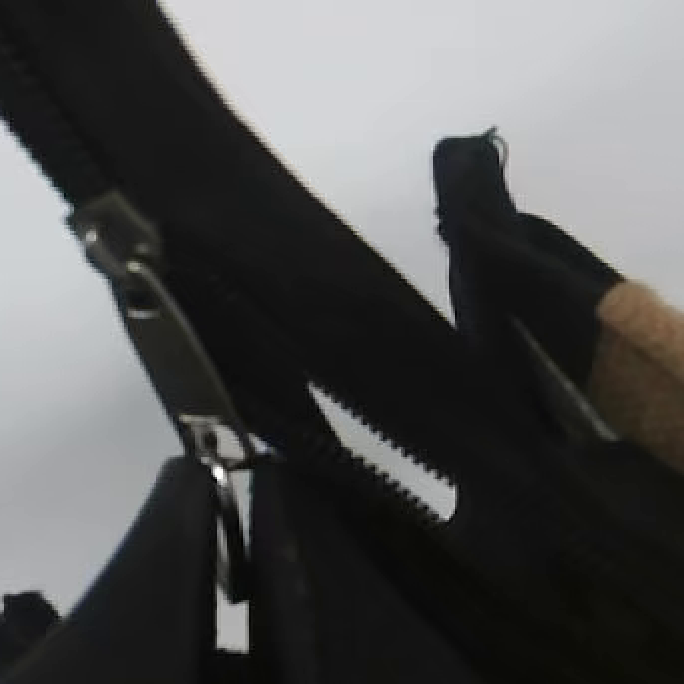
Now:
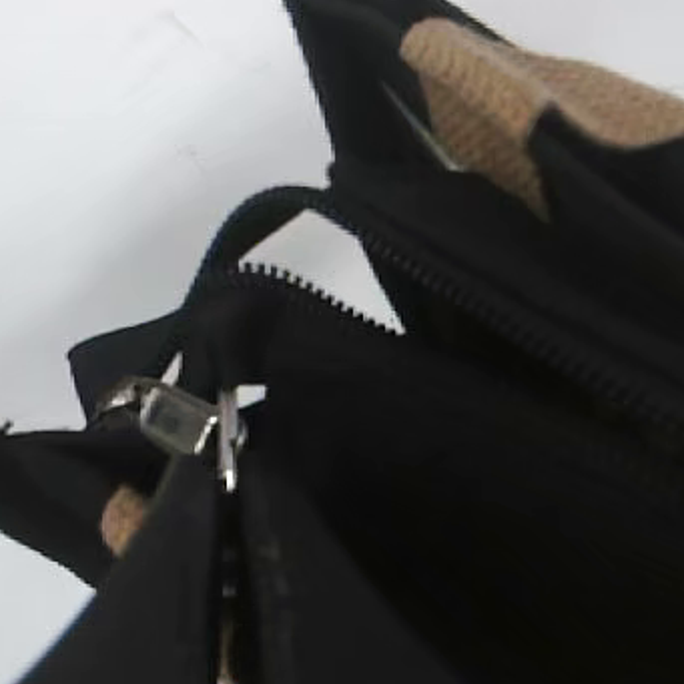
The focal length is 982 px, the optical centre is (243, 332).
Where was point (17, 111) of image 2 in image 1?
out of view
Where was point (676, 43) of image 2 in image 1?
[672, 265]
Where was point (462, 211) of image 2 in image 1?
[667, 504]
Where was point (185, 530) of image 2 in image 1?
on the gripper
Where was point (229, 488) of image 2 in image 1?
on the gripper
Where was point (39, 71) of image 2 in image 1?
out of view
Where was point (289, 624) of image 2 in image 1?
on the gripper
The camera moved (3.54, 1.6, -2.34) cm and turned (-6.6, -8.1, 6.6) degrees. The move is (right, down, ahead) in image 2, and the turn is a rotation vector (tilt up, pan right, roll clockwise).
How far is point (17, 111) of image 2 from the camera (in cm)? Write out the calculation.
Match in image 1: out of view, so can't triangulate
Estimated depth ~ 45.1 cm
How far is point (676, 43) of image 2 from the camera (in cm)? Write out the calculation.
Match in image 1: (672, 265)
Lens distortion: small
Without the rotation = (672, 265) rotated by (6.6, 8.1, -6.6) degrees = (841, 78)
Parallax in x = 841 - 676 = 165 px
Pixels from centre = 841 - 243 = 598 px
Depth = (focal length * move right - pixels from centre * move ahead) / parallax = (982 * 3.54 - 598 * (-2.34)) / 165 = (3476.28 - (-1399.32)) / 165 = 4875.6 / 165 = 29.5 cm
